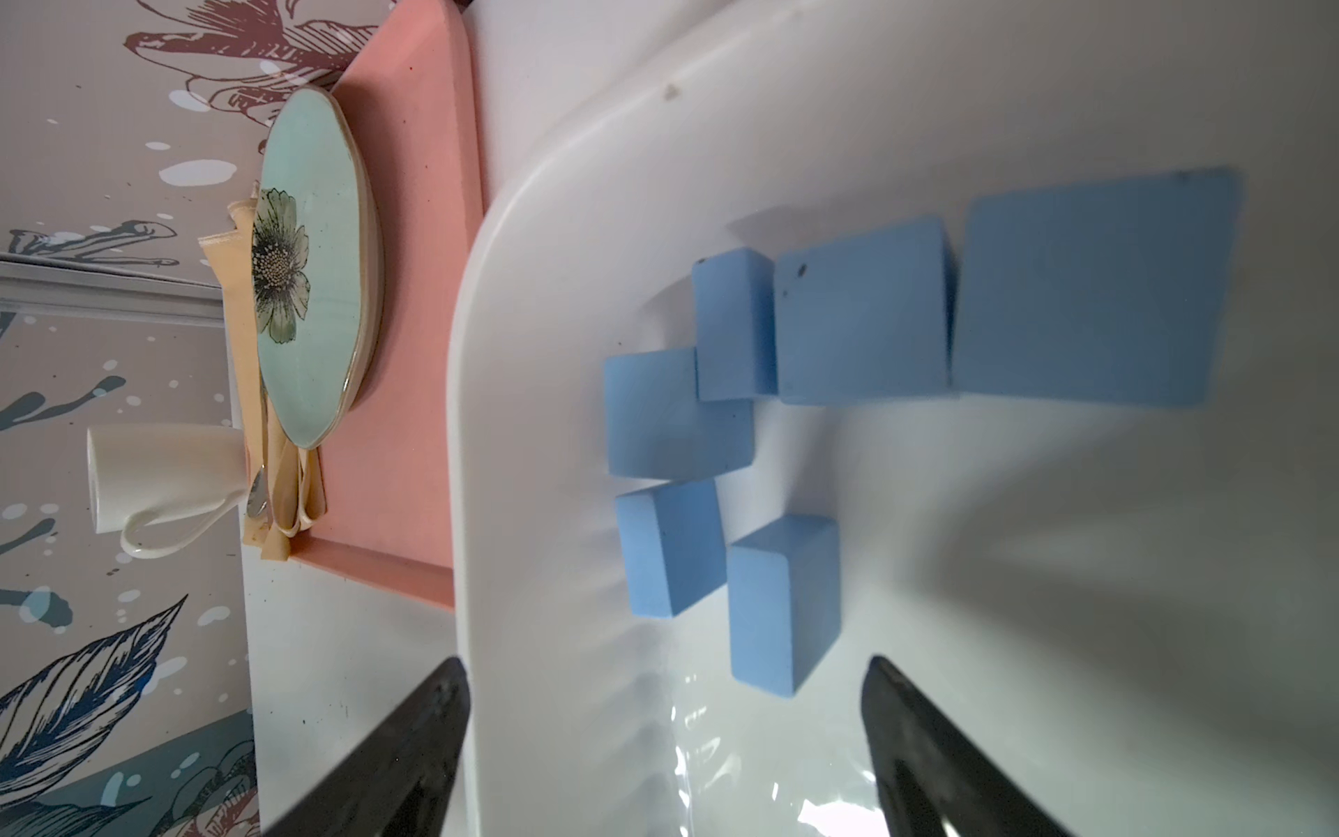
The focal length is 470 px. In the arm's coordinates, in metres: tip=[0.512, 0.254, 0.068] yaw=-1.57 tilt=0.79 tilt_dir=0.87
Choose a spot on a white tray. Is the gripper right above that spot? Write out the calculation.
White tray: at (1090, 579)
Spot straight below the gripper: (770, 608)
Offset right in the picture ≈ 0.067 m
Offset up in the picture ≈ 0.021 m
Picture right, in the arm's axes = (cos(yaw), sin(yaw)) = (cos(-1.57), sin(-1.57)) = (0.001, -1.000)
Picture up, in the arm's axes = (-sin(yaw), cos(yaw)) = (1.000, 0.001)
Move = offset right × picture right + offset up × picture up = 0.067 × (0.001, -1.000) + 0.021 × (1.000, 0.001) = (0.021, -0.067) m
New position = tip + move = (0.512, 0.254) + (0.021, -0.067) = (0.533, 0.187) m
Length of the move = √(0.021² + (-0.067)²) = 0.070 m
Lined up (within 0.02 m)? 0.070 ≥ 0.02, so no
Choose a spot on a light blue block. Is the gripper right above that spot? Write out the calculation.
Light blue block: at (1095, 266)
Spot straight below the gripper: (770, 608)
Offset right in the picture ≈ 0.065 m
Offset up in the picture ≈ 0.071 m
Picture right, in the arm's axes = (cos(yaw), sin(yaw)) = (cos(-1.57), sin(-1.57)) = (0.001, -1.000)
Picture up, in the arm's axes = (-sin(yaw), cos(yaw)) = (1.000, 0.001)
Move = offset right × picture right + offset up × picture up = 0.065 × (0.001, -1.000) + 0.071 × (1.000, 0.001) = (0.071, -0.065) m
New position = tip + move = (0.512, 0.254) + (0.071, -0.065) = (0.583, 0.189) m
Length of the move = √(0.071² + (-0.065)²) = 0.096 m
Lined up (within 0.02 m)? 0.096 ≥ 0.02, so no
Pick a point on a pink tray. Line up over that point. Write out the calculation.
Pink tray: at (379, 538)
Spot straight below the gripper: (770, 608)
Offset right in the picture ≈ -0.259 m
Offset up in the picture ≈ -0.020 m (measured parallel to the ground, though from here the point appears above the landing spot)
Picture right, in the arm's axes = (cos(yaw), sin(yaw)) = (cos(-1.57), sin(-1.57)) = (0.001, -1.000)
Picture up, in the arm's axes = (-sin(yaw), cos(yaw)) = (1.000, 0.001)
Move = offset right × picture right + offset up × picture up = -0.259 × (0.001, -1.000) + (-0.020) × (1.000, 0.001) = (-0.020, 0.259) m
New position = tip + move = (0.512, 0.254) + (-0.020, 0.259) = (0.492, 0.513) m
Length of the move = √((-0.020)² + 0.259²) = 0.260 m
Already lined up (within 0.02 m)? 0.260 ≥ 0.02, so no
